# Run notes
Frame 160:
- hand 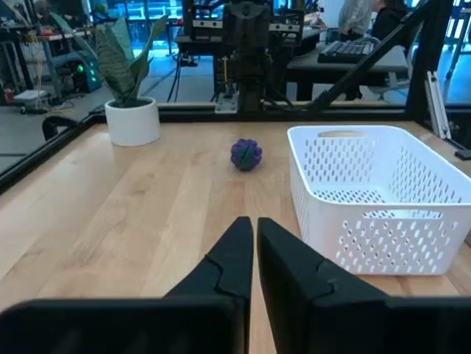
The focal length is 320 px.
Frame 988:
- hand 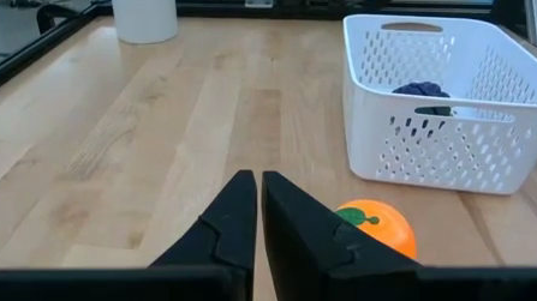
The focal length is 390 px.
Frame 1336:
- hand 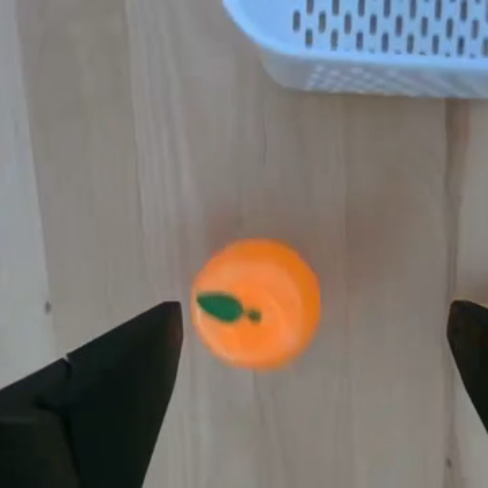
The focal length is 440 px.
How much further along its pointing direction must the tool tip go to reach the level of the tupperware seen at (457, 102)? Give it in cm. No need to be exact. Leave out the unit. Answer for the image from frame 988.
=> 15
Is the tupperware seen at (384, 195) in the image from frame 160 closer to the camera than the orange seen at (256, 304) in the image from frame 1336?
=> No.
